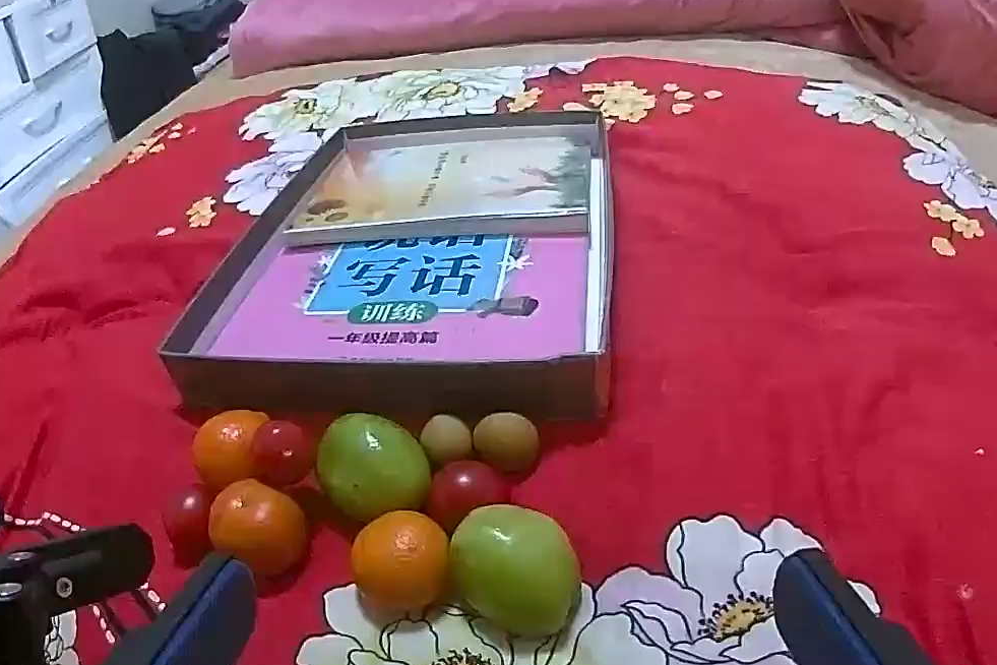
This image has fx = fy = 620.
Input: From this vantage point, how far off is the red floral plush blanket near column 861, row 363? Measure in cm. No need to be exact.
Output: The z-distance from the camera to the red floral plush blanket near column 861, row 363 is 27 cm.
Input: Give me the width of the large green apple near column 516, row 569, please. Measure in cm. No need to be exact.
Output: The span of the large green apple near column 516, row 569 from edge to edge is 5 cm.
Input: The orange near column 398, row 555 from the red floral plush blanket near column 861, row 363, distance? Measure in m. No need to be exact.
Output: The orange near column 398, row 555 and the red floral plush blanket near column 861, row 363 sit about 0.22 m from each other.
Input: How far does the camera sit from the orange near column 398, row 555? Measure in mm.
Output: The orange near column 398, row 555 appears at a camera distance of 210 mm.
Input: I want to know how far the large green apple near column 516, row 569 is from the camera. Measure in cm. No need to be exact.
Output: The distance between the lens and the large green apple near column 516, row 569 is 20 cm.
